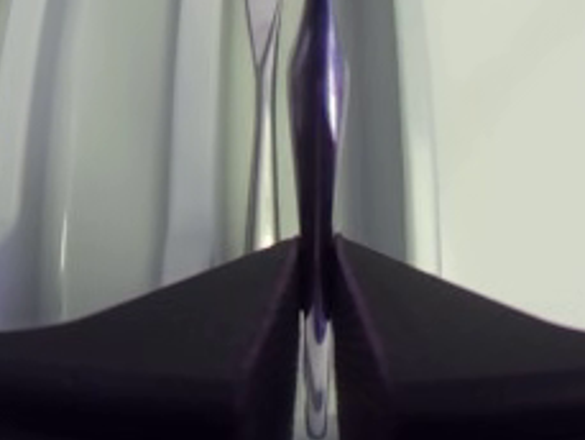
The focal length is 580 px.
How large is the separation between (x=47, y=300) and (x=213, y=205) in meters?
0.071

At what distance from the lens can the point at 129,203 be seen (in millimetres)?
198

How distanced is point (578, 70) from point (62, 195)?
211mm

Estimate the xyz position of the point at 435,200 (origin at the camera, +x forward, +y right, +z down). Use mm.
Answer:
(156, 39, -5)

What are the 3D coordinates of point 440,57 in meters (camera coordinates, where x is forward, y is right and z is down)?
(0.216, 0.058, -0.062)

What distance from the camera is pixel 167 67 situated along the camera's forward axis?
0.205 meters

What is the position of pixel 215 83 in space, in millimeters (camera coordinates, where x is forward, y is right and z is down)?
(183, -25, -44)

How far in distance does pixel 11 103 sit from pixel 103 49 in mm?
44

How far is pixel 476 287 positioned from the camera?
205 mm

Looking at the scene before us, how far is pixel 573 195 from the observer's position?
0.694 feet

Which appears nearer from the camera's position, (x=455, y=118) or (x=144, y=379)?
(x=144, y=379)

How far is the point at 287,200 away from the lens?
19.8 cm

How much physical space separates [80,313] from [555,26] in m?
0.221

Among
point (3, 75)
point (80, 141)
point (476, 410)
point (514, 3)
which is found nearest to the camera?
point (476, 410)

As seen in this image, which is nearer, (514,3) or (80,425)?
(80,425)

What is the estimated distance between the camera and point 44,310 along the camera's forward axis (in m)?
0.189

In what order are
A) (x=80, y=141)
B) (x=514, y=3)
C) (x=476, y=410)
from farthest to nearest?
(x=514, y=3), (x=80, y=141), (x=476, y=410)

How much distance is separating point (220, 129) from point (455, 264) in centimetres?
9.6

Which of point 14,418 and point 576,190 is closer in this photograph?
point 14,418

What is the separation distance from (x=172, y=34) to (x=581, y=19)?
17.5cm

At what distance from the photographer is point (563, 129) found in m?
0.215

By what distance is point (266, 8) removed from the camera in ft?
0.677

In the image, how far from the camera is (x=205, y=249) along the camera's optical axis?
0.570ft
